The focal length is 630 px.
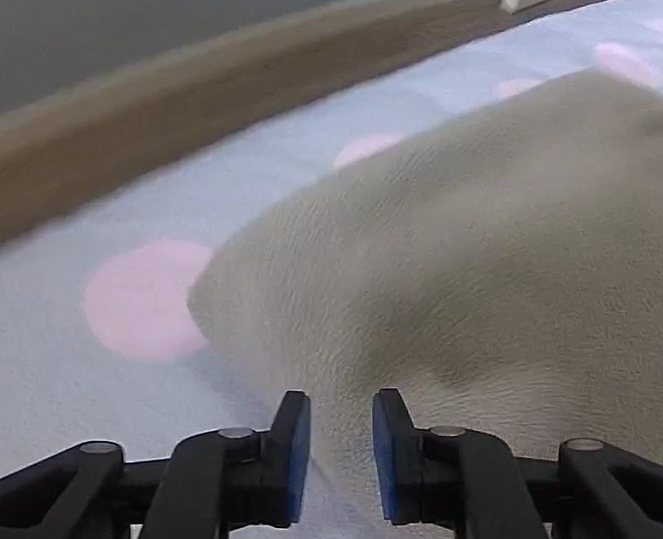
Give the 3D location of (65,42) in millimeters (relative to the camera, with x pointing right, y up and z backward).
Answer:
(-506, 425, -1062)

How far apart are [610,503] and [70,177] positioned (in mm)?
1203

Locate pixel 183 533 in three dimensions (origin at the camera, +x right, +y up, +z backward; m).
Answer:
(-0.019, -0.033, -0.072)

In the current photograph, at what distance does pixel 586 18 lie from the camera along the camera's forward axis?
1.867 feet

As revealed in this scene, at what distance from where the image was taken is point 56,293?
0.276m

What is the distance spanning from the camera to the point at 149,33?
1166 mm

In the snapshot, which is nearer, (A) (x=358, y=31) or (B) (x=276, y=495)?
(B) (x=276, y=495)

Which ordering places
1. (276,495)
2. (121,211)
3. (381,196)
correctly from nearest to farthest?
(276,495) → (381,196) → (121,211)

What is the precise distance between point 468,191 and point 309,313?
3.56 inches

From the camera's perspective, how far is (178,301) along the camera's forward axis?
28.1 cm

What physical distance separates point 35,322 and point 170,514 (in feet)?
0.720

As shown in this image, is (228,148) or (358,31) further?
(358,31)

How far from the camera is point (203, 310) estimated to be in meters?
0.256

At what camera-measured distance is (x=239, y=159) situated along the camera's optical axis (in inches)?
13.88

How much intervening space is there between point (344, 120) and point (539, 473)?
0.322 meters

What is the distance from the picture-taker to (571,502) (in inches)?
3.37

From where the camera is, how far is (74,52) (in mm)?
1089

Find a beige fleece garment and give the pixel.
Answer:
(597, 240)
